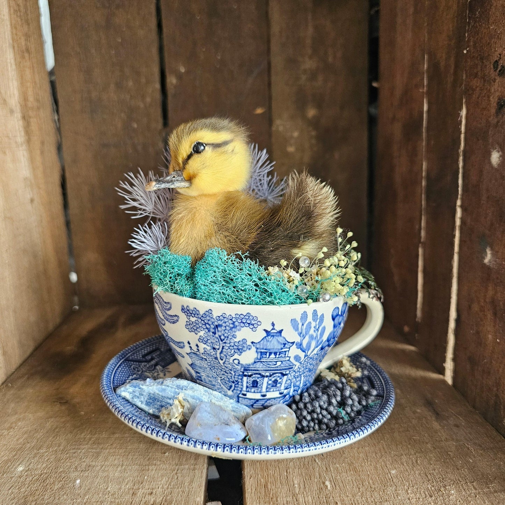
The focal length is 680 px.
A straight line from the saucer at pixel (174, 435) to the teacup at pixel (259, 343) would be 5.9 centimetres long.
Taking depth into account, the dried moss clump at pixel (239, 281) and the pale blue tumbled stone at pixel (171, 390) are 6.8 centimetres apart.
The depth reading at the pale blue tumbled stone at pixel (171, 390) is 34.6 centimetres.
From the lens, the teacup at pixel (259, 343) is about 33.0 centimetres away.
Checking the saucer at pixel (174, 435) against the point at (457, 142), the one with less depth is the saucer at pixel (174, 435).
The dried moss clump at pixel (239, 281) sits 33.1 centimetres from the camera.
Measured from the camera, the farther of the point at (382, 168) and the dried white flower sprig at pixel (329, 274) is the point at (382, 168).
